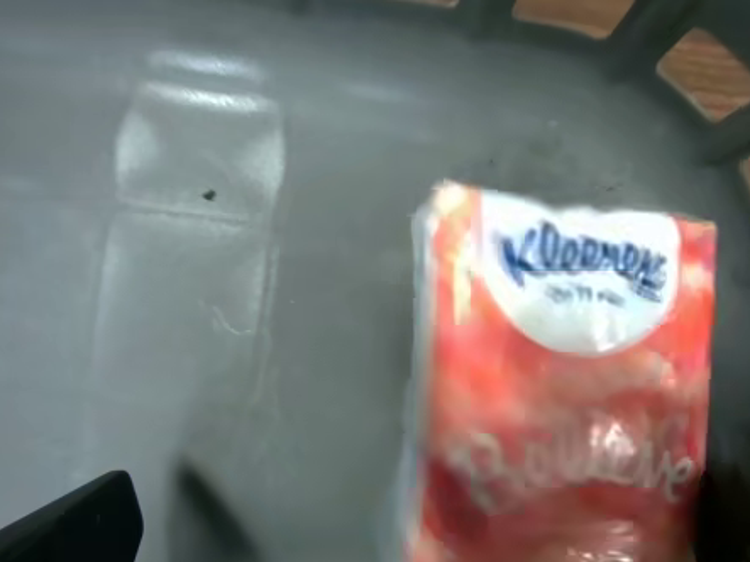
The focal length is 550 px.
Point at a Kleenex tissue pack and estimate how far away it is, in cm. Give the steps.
Location: (569, 422)
Endpoints: (415, 394), (708, 404)
Size in pixels = √((708 − 415)² + (404 − 394)²) = 293 px
Real size ≈ 4.7 cm
Depth = focal length × real size / size in pixels = 550 × 4.7 / 293 = 8.8 cm
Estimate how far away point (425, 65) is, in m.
0.111
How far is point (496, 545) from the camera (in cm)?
8.4
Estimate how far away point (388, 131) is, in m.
0.114
